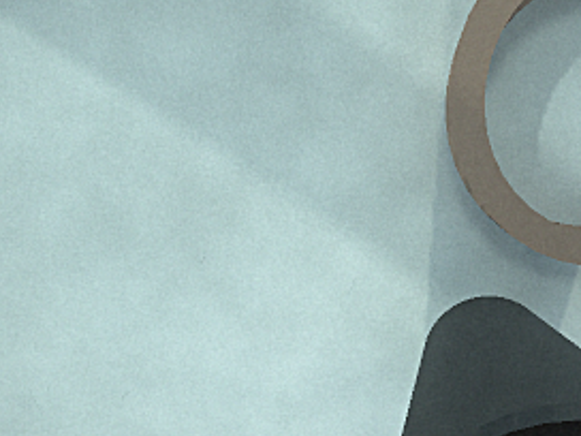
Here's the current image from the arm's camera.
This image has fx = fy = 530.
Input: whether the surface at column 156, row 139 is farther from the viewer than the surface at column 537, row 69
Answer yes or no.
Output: Yes.
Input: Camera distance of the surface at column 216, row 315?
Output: Roughly 199 millimetres.
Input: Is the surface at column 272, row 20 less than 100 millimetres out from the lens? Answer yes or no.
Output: No.
